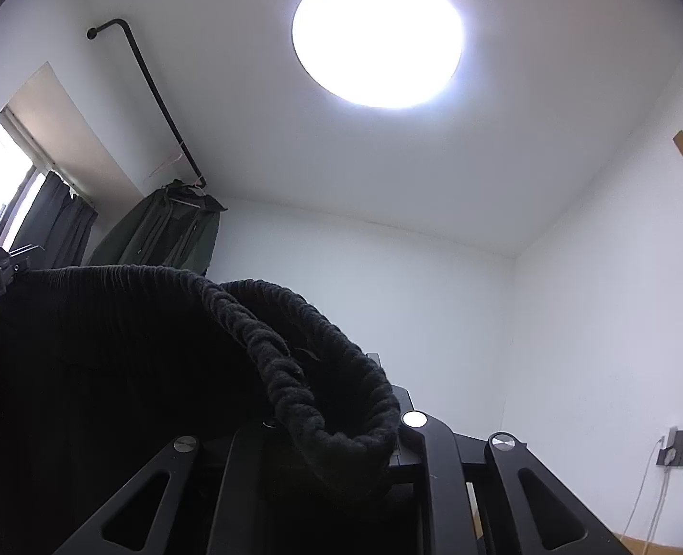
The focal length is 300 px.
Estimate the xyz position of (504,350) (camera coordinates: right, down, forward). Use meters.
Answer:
(0.820, 0.361, 1.288)

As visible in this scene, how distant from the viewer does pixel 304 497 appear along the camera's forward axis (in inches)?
2.72

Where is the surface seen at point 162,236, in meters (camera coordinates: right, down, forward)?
(-0.860, -0.205, 1.230)

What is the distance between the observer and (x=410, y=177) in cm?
122.8

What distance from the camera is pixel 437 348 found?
1292mm

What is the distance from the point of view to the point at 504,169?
104.8cm

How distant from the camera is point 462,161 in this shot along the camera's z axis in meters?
1.079

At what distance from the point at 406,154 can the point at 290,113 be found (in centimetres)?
49.6

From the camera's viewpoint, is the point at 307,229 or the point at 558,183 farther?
the point at 307,229

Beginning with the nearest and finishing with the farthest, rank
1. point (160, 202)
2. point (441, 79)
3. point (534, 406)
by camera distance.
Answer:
point (441, 79)
point (534, 406)
point (160, 202)

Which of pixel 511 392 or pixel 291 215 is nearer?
pixel 511 392

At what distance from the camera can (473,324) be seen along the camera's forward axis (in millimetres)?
1336

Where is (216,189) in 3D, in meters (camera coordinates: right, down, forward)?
(-0.719, -0.510, 1.545)

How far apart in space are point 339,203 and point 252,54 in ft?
2.796

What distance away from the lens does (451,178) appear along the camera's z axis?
117.2 cm

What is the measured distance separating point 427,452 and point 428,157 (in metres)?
1.217

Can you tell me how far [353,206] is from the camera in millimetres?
1471

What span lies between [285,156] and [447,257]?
952 mm

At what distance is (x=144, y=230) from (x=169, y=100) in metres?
0.633

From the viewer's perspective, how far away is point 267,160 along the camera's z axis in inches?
50.43

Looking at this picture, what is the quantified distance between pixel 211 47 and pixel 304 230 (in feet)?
3.338

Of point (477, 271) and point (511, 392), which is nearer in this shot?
point (511, 392)

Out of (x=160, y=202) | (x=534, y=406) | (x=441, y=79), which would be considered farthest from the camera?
(x=160, y=202)
